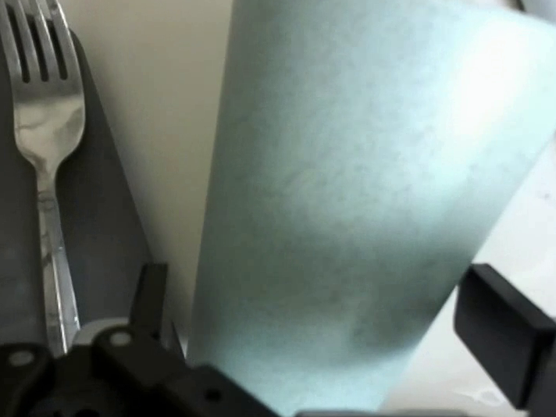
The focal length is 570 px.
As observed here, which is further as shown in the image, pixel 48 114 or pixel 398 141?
pixel 48 114

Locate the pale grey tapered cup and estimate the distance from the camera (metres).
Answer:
(344, 183), 0.119 metres

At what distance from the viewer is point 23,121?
0.190 meters

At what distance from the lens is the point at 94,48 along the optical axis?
0.202m

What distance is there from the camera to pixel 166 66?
0.201 metres

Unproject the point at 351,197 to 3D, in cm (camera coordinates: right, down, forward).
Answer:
(1.5, -0.2, 12.0)

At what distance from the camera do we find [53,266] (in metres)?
0.192

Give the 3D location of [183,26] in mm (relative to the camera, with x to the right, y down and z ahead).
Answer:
(-33, -64, 199)

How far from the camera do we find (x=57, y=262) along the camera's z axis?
192 millimetres

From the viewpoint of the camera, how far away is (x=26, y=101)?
0.190m

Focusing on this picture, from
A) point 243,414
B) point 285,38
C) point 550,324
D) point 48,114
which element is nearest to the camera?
point 243,414

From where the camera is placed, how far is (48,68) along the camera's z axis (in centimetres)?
18.9

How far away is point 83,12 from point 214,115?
0.061 meters

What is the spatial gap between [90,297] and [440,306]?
11.7cm

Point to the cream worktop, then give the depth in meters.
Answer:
[157, 74], 0.201 meters

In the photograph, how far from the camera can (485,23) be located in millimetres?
101

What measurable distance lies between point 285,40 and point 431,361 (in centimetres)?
13.4

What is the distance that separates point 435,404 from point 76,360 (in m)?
0.137
